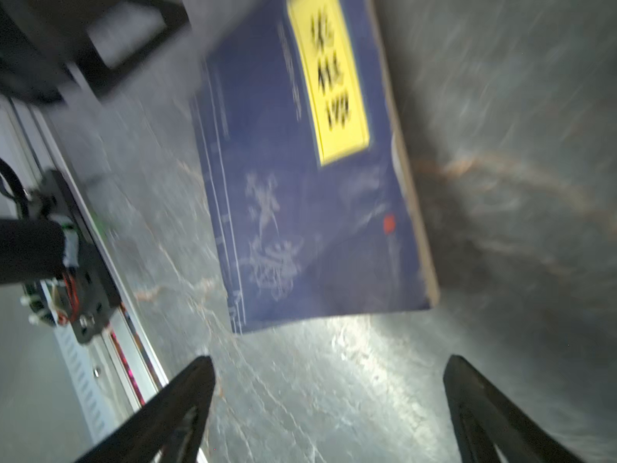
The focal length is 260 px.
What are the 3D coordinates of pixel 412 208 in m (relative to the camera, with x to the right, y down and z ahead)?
(0.049, -0.010, 0.118)

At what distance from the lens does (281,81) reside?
16.1cm

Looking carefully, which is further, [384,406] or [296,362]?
[296,362]

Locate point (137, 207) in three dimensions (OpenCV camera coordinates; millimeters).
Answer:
(-169, -23, 271)

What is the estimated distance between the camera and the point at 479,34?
0.13m

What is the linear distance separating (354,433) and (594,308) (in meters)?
0.14

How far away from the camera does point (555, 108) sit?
117 mm

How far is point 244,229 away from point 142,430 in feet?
0.41

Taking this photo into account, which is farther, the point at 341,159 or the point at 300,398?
the point at 300,398

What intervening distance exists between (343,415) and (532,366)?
0.356 feet

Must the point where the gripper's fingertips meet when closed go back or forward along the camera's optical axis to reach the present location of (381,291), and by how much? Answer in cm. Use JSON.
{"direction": "forward", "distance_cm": 2.5}

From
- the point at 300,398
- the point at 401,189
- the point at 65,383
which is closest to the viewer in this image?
the point at 401,189

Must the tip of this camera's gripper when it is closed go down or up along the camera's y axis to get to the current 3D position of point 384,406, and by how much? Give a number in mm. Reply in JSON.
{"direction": "down", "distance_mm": 49}

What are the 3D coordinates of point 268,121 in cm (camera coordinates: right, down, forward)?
(-2.5, -6.6, 16.7)

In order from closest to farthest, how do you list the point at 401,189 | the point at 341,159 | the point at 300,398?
the point at 401,189
the point at 341,159
the point at 300,398

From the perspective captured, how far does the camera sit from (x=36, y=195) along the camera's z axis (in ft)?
1.11

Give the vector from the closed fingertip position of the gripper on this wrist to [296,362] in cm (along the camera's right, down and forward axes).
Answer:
(-1.4, 3.6, 8.7)

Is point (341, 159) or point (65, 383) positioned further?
point (65, 383)

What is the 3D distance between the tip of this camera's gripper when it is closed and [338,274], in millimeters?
50

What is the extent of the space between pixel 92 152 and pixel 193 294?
0.21 metres

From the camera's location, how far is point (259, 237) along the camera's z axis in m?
0.17

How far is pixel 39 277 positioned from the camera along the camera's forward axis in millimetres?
279

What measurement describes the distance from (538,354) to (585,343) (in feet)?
0.06

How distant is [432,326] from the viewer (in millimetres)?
142

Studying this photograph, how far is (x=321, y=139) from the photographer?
0.15m

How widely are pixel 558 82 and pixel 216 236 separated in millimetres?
225

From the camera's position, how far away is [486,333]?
5.13 inches
